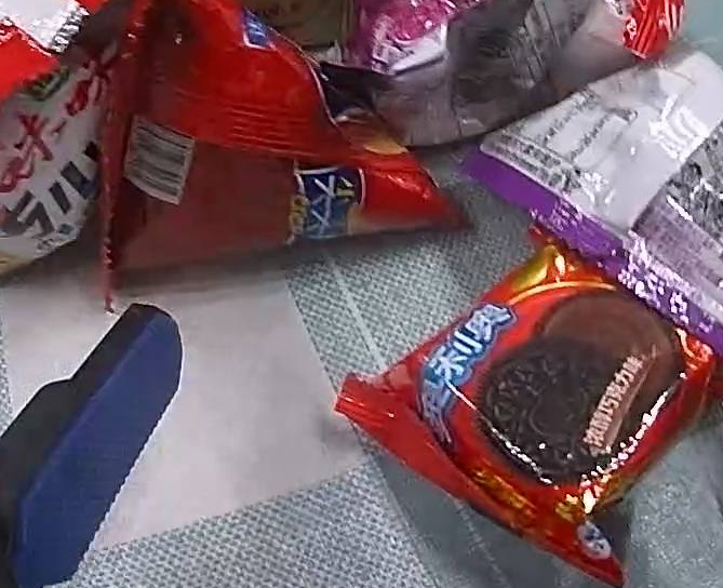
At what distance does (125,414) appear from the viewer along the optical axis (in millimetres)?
98

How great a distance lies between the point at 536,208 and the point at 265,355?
0.070 meters

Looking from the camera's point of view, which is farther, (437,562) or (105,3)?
(437,562)

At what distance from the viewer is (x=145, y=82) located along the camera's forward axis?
4.60 inches

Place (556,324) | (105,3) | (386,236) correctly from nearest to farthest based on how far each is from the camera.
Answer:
(105,3) < (556,324) < (386,236)

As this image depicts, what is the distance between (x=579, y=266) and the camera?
13.2cm

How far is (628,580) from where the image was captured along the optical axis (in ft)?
0.410

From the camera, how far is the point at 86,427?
0.086 metres

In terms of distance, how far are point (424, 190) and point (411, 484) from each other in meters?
0.067

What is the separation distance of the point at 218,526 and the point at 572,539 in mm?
70

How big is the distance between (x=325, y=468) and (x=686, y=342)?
0.079 m

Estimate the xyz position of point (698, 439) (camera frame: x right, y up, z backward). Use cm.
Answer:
(7.6, -3.8, -14.0)

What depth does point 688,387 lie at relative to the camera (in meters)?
0.118

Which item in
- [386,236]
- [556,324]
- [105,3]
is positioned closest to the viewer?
[105,3]

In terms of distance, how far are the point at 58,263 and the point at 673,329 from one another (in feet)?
0.492

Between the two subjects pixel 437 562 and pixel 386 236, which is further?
pixel 386 236

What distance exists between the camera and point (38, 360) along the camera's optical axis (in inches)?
6.02

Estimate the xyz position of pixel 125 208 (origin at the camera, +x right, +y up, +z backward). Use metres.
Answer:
(-0.051, 0.016, -0.137)

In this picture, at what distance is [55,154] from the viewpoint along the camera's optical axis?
11.7cm

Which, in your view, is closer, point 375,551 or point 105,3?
point 105,3

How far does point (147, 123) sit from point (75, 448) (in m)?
0.067

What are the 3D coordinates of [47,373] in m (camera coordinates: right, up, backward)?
(-0.077, -0.023, -0.151)

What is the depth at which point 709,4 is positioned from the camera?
0.228m
